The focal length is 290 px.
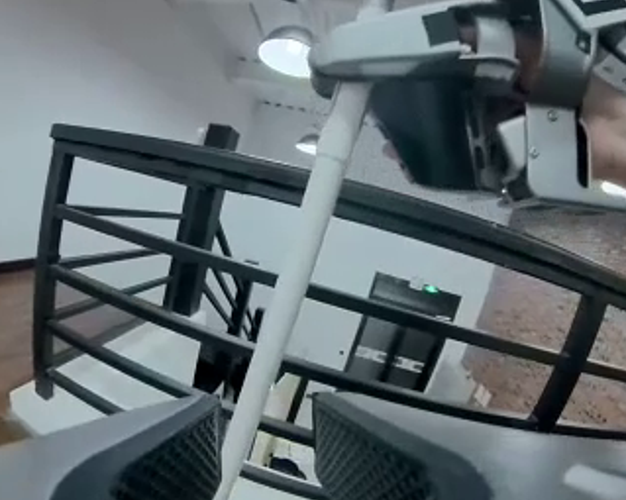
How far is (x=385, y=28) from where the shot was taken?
134 mm

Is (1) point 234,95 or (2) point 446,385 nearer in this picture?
(1) point 234,95

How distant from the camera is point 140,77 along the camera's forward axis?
89.22 inches

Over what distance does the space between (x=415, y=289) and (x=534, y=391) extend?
119.40 inches

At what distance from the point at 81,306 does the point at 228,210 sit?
5.317 meters

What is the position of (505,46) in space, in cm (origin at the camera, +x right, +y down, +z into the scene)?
(10.3, -10.5, 12.6)

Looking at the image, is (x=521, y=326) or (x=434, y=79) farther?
(x=521, y=326)

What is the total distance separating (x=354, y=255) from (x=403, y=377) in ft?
10.223

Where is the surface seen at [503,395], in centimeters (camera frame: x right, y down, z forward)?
(342.7, 251.6, 458.1)

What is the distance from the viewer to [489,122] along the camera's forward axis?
0.525 feet

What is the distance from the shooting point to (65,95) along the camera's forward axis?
158.3 centimetres

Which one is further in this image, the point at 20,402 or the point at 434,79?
the point at 20,402

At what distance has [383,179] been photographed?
19.730 feet

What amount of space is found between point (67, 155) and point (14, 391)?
841 mm

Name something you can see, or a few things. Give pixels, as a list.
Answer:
- pole (299, 250)

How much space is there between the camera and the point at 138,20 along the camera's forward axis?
1942mm

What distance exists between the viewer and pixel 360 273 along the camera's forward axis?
20.305ft

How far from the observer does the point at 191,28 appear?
268.8 centimetres
